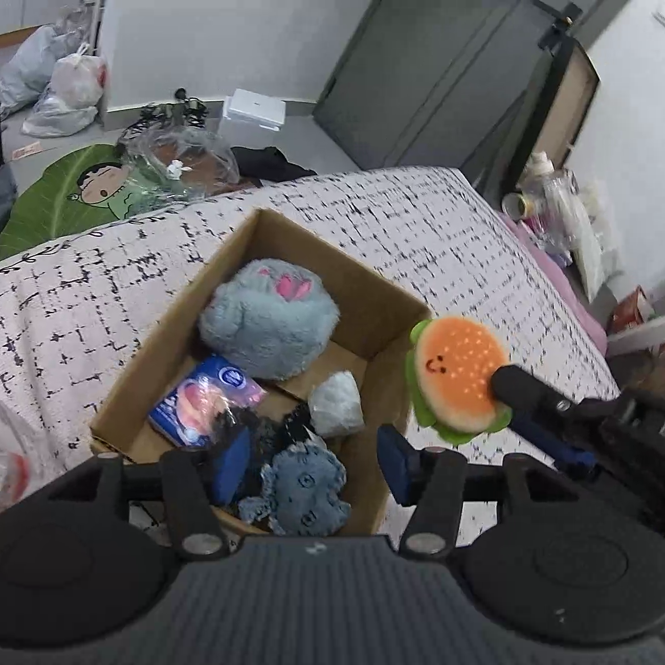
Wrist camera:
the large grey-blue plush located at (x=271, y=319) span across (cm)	8.4
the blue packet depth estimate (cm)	25.3
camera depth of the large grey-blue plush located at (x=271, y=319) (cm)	25.2
